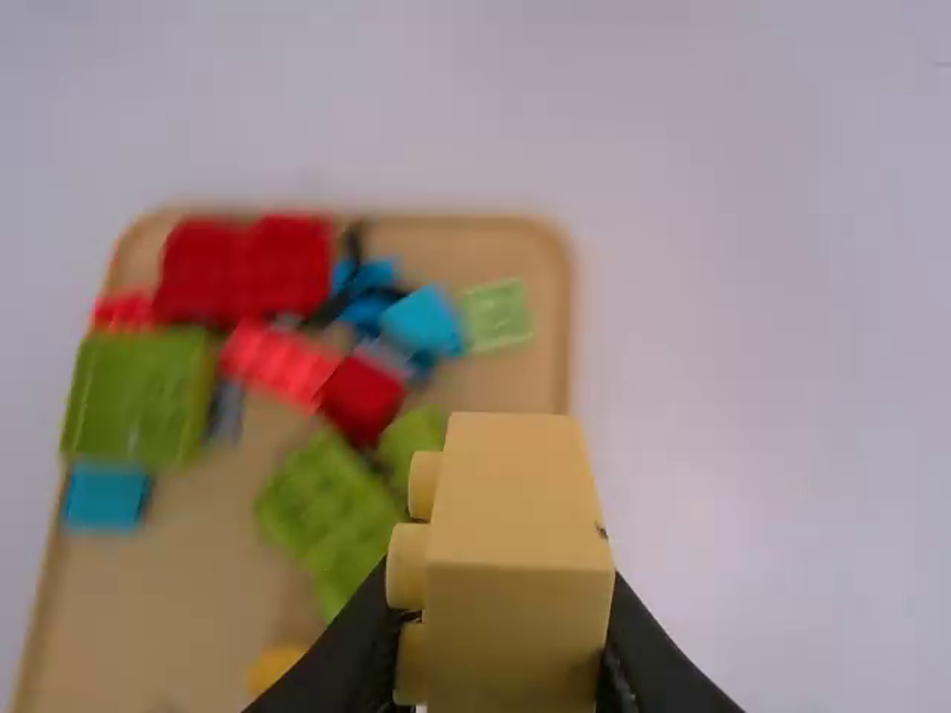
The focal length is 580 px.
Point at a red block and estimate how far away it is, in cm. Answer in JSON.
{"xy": [229, 274], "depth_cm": 30.9}
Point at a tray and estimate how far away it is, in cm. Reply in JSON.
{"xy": [153, 620], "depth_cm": 30.2}
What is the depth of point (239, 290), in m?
0.305
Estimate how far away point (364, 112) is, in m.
0.355
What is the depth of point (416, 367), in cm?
29.5
